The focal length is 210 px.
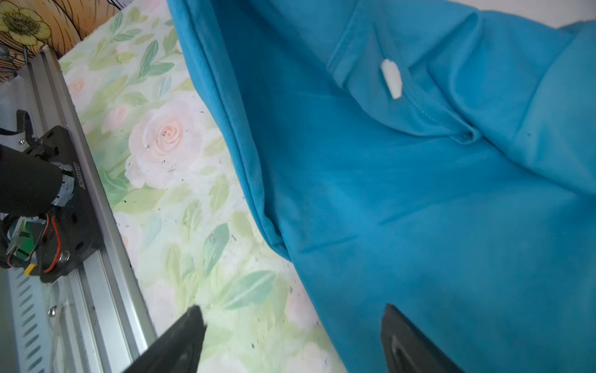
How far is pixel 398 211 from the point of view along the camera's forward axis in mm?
167

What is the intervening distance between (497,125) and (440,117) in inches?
1.45

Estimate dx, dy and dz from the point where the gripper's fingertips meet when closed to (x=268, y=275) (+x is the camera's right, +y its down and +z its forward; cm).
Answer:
(-2.0, 1.4, 8.9)

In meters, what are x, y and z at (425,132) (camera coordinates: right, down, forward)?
(0.111, -0.050, 0.173)

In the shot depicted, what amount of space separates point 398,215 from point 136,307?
0.835 ft

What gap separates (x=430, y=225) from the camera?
162 mm

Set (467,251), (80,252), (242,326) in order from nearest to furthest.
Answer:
(467,251), (242,326), (80,252)

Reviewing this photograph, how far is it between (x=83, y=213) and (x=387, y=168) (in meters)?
0.326

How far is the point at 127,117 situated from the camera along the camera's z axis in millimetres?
282

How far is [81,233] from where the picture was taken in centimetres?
23.0

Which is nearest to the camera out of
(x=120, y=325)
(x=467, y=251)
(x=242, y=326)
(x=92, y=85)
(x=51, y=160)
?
(x=467, y=251)

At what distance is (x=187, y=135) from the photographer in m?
0.250

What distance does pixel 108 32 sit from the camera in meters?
0.353

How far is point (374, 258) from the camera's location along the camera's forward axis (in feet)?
0.532

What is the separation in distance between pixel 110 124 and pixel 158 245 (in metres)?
0.190

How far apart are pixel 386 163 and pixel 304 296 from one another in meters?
0.125

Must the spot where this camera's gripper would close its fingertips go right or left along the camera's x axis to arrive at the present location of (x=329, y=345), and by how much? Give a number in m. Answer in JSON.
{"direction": "right", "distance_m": 0.030}

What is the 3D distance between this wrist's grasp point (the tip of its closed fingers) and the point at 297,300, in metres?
0.084

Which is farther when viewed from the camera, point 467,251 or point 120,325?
point 120,325

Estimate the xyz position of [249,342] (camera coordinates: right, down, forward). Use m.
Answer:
(-0.035, 0.111, 0.172)

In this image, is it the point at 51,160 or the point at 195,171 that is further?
the point at 51,160

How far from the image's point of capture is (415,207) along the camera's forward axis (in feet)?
0.545

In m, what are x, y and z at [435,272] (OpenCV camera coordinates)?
(0.106, 0.052, 0.153)

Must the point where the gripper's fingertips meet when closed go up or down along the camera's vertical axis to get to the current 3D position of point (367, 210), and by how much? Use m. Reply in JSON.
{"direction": "up", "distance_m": 0.040}

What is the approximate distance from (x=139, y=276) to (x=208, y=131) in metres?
0.161

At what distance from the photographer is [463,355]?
0.138m

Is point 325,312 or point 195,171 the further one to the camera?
point 195,171
